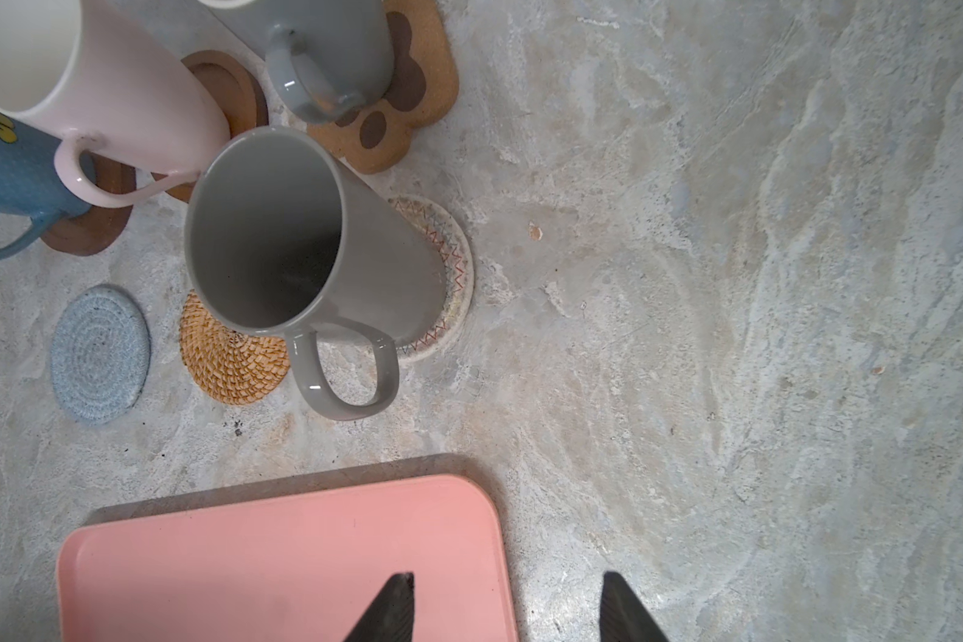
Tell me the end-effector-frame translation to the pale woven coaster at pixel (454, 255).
Left 0.025m, then up 0.026m, then forward 0.210m.

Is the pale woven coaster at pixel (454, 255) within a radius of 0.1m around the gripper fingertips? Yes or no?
No.

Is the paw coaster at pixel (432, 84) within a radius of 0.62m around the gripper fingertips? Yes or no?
Yes.

